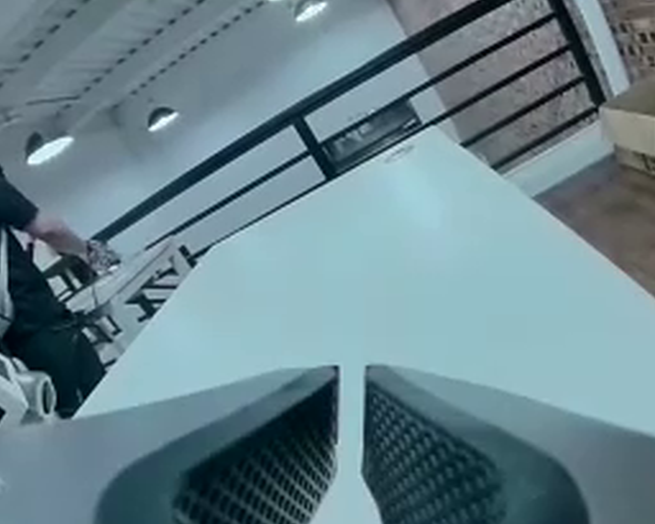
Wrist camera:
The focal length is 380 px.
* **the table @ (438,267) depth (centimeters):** 31
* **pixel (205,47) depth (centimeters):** 404
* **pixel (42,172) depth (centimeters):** 434
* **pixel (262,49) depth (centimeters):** 406
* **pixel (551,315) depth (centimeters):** 20
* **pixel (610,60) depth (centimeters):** 124
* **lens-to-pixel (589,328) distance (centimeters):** 17
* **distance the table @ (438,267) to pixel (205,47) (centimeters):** 475
